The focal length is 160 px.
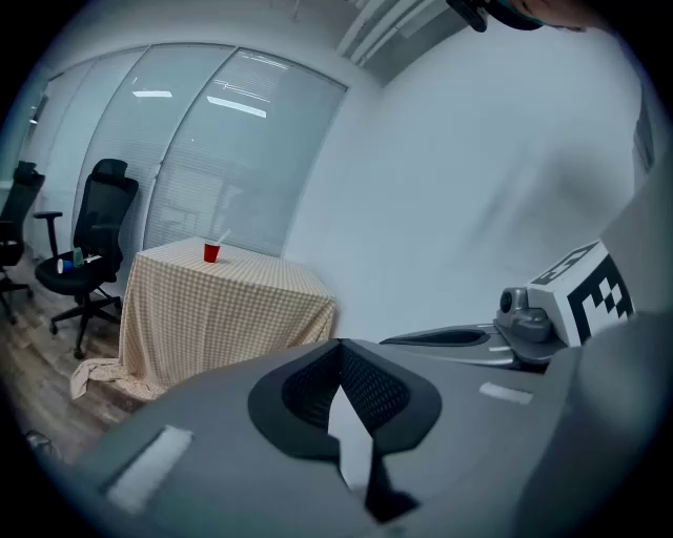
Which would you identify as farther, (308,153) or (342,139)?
(308,153)

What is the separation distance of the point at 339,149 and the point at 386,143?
17.62 inches

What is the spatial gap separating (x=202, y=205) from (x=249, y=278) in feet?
2.65

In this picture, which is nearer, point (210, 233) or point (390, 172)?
point (390, 172)

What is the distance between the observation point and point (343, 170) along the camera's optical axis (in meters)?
0.87

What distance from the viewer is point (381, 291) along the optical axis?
581 mm

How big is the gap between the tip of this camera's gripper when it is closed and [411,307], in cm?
43.4

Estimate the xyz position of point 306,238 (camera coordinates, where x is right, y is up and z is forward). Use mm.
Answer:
(-231, 216, 1162)

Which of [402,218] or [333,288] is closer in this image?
[402,218]

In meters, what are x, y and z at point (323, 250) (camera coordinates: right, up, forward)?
(-0.085, 0.098, 0.950)

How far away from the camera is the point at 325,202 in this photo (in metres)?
0.98

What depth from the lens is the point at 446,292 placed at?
1.281 ft

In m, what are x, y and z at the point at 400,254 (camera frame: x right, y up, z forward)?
(0.219, 0.042, 0.532)

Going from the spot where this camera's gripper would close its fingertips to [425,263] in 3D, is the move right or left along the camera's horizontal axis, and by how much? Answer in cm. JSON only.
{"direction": "right", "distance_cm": 26.3}

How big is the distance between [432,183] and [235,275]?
75.9 cm

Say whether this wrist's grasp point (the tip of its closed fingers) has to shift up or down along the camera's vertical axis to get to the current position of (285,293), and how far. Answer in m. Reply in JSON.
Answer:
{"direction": "down", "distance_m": 0.051}

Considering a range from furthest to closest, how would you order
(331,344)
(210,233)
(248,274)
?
(210,233)
(248,274)
(331,344)

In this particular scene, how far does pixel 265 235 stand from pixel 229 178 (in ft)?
1.58

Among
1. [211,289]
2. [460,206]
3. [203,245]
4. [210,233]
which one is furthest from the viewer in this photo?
[210,233]

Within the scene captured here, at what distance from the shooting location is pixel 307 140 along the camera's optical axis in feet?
3.29

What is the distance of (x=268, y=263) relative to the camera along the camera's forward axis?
877mm

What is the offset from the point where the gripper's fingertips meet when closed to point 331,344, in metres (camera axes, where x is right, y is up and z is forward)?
(-0.012, 0.000, -0.008)

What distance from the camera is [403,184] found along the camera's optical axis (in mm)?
538

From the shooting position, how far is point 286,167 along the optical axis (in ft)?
3.30

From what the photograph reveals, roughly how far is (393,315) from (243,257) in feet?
2.59

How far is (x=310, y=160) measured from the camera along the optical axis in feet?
3.46

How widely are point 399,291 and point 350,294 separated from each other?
0.837 feet
